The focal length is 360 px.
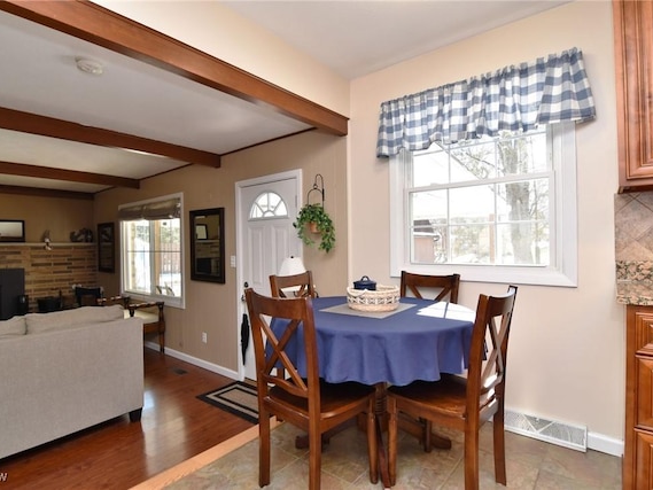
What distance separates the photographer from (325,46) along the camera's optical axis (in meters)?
2.39

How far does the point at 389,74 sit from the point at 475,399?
2.26 meters

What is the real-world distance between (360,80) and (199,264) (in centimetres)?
272

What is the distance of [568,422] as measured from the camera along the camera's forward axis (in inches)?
84.2

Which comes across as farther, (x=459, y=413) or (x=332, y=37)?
(x=332, y=37)

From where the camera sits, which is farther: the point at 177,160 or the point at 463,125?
the point at 177,160

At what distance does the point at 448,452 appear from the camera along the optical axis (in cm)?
205

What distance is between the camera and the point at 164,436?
2599 millimetres

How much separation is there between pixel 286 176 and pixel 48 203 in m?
4.99

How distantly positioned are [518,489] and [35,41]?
10.8ft

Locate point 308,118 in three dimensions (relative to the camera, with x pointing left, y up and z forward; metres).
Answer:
(0.13, 0.88, 2.53)

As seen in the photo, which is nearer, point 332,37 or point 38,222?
point 332,37

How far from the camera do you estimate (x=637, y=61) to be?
1.58 meters

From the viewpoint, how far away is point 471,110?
7.47 feet

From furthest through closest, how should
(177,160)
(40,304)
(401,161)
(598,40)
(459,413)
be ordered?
(40,304) > (177,160) > (401,161) > (598,40) > (459,413)

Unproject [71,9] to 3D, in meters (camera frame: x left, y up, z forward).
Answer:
(0.99, 0.91, 1.36)

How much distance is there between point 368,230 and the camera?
285cm

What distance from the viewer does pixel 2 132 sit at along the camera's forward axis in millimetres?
3061

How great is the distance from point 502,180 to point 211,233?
2.99 m

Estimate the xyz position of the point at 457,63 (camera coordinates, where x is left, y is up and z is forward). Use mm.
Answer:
(-852, 1188, 2417)

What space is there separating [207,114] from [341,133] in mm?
1098

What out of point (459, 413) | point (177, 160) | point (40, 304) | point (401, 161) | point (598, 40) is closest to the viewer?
point (459, 413)

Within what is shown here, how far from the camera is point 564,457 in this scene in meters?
2.02
